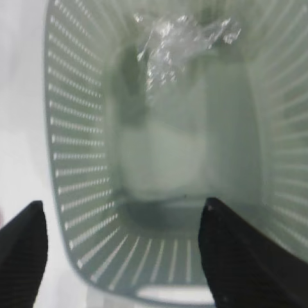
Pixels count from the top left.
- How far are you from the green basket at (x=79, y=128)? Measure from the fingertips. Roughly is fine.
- 13 centimetres
